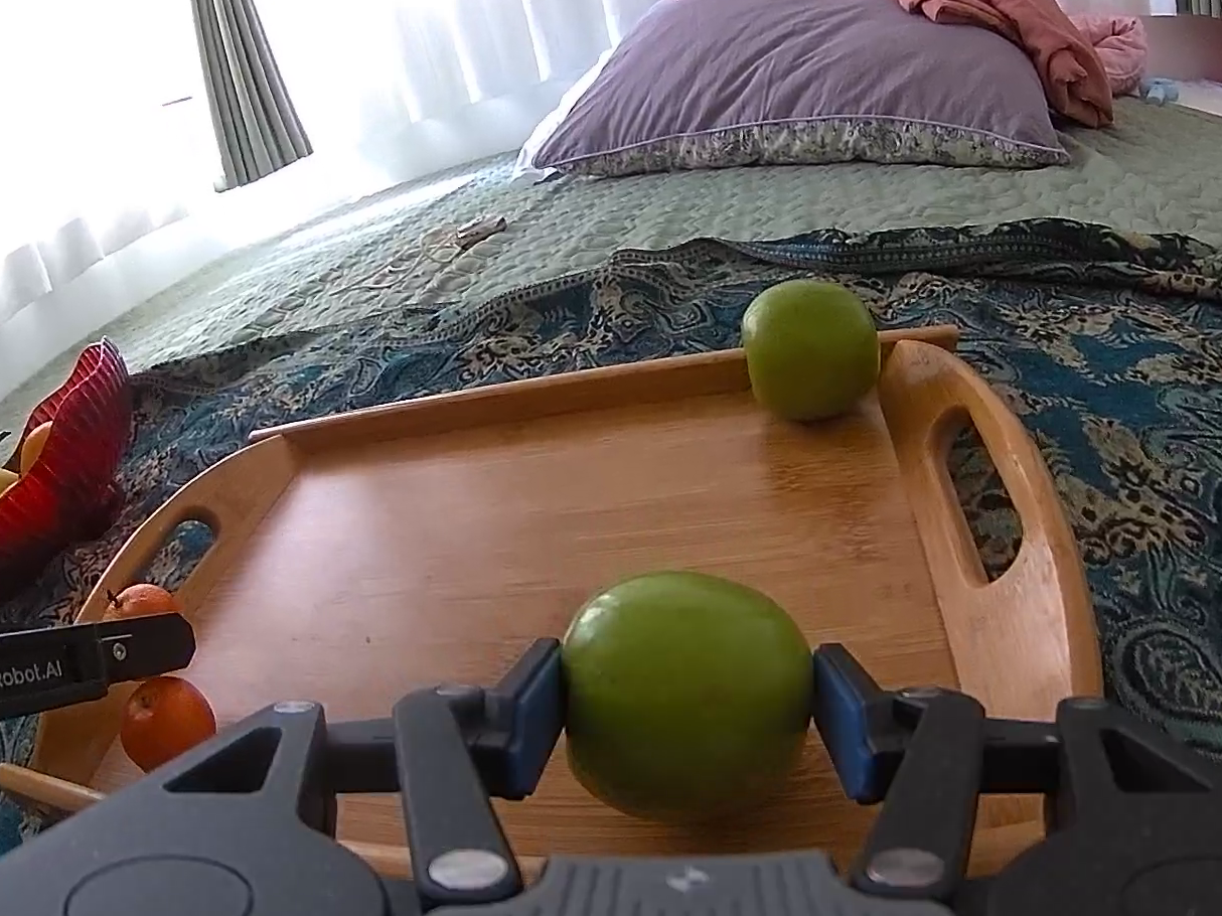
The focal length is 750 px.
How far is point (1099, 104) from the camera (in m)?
0.77
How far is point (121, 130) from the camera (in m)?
1.09
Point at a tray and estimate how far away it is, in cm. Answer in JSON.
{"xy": [389, 552], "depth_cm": 28.3}
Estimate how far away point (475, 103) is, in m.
1.49
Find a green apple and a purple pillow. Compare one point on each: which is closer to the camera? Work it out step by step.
Green apple: at (685, 669), depth ≈ 11.8 cm
Purple pillow: at (780, 69), depth ≈ 78.5 cm
Comparison: 11.8 < 78.5
Answer: green apple
